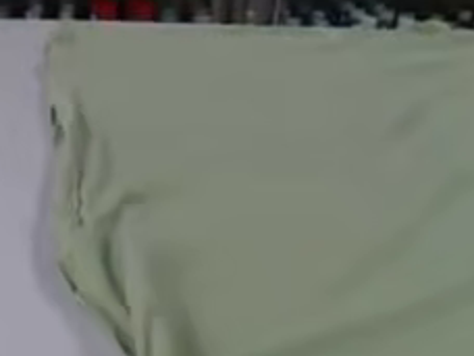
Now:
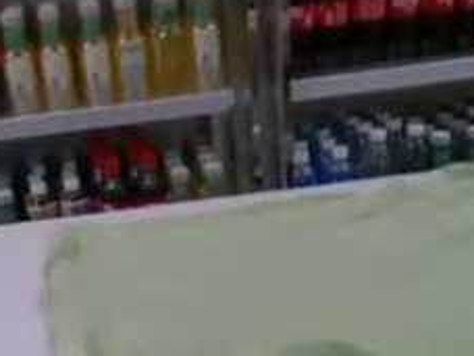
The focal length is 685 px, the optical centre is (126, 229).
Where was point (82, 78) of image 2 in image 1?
out of view
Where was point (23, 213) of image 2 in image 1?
hidden
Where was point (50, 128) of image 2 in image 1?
out of view
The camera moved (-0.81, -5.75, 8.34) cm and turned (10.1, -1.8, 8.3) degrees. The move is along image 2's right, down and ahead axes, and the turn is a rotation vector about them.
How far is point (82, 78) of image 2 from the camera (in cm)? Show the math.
In image 1: out of view, so can't triangulate
Depth by eye ≈ 128.9 cm
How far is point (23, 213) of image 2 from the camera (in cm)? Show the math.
In image 1: hidden, so can't triangulate
Depth by eye ≈ 137.5 cm
